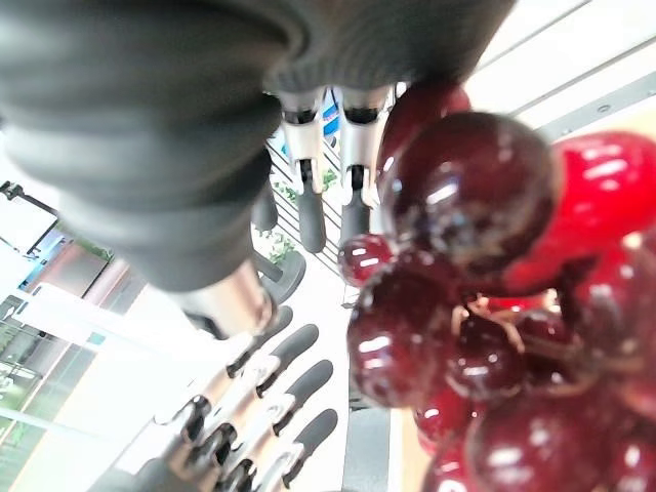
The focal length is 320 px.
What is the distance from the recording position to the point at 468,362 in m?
0.075

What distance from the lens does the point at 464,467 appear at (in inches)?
3.06

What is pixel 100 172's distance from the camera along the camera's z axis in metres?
0.050

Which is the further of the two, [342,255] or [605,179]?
[342,255]

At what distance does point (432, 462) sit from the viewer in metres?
0.090

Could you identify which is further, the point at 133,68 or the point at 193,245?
the point at 193,245

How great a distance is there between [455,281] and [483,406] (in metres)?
0.030

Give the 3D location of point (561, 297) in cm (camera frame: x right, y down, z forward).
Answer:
(5.6, 0.8, 7.3)

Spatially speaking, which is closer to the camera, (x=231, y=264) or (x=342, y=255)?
(x=231, y=264)

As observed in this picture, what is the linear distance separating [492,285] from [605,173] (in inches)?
1.18

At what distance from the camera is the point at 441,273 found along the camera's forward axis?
73 millimetres

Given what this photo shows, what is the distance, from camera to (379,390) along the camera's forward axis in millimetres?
72

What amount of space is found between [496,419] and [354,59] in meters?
0.085

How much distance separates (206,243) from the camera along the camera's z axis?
65 mm

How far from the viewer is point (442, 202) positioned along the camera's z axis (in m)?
0.062

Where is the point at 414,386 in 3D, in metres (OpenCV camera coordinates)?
(0.023, 0.028, 0.072)

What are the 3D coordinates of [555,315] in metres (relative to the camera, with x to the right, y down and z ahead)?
(0.058, 0.013, 0.078)

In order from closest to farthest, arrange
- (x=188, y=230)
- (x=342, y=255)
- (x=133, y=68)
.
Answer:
(x=133, y=68) → (x=188, y=230) → (x=342, y=255)

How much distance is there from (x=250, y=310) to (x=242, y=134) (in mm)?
47

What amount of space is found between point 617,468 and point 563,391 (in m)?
0.017

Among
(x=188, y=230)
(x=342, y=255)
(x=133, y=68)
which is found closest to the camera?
(x=133, y=68)

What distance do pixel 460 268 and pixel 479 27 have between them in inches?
1.91

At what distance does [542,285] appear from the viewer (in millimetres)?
73
